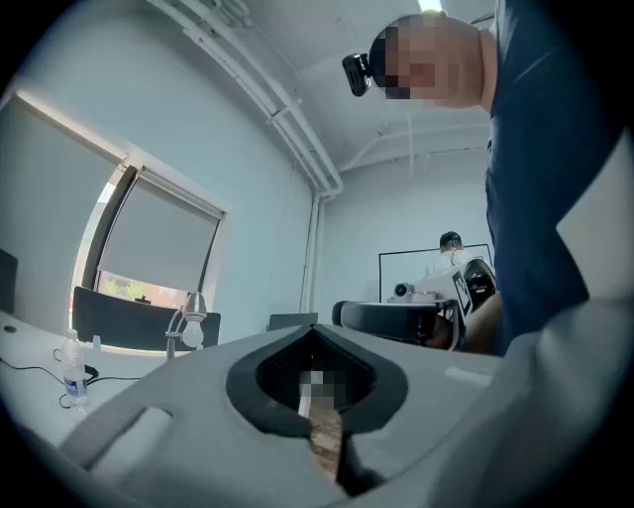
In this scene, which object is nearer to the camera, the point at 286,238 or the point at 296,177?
the point at 286,238

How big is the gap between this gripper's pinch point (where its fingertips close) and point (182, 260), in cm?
123.6

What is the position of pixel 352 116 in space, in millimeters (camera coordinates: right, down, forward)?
(619, -2320, 1983)

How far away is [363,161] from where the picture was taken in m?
2.571

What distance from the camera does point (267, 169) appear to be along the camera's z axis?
58.57 inches

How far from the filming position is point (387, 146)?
2327 millimetres

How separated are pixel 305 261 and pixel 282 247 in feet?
1.610

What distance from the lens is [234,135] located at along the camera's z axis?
107.0 cm

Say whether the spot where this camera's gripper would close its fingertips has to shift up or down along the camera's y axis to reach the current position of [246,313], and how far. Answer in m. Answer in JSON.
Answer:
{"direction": "down", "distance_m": 0.429}

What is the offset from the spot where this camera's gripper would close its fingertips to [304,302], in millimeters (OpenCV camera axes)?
(-147, 564, 1702)

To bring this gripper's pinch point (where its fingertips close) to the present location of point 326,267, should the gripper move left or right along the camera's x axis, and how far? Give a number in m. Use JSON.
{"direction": "right", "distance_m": 0.151}

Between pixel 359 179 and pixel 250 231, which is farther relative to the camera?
pixel 359 179

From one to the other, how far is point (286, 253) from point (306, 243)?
1.617ft

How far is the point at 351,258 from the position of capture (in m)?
2.115

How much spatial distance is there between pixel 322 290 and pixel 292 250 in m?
0.759

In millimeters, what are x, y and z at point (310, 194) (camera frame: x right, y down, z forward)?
(-86, -954, 2366)

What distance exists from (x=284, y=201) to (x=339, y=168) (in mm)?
1462

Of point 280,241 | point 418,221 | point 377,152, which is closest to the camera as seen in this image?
point 280,241

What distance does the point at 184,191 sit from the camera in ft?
2.803

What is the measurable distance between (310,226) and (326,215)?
0.482 m

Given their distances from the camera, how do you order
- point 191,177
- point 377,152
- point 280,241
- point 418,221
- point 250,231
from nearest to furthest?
point 191,177 → point 250,231 → point 280,241 → point 418,221 → point 377,152

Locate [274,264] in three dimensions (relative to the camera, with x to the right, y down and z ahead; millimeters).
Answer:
(-412, 117, 1471)

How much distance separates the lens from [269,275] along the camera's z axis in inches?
54.61

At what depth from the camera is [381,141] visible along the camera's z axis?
2.296m

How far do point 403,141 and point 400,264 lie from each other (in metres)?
2.396

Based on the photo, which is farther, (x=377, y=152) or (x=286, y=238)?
(x=377, y=152)

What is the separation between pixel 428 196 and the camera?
1.920 metres
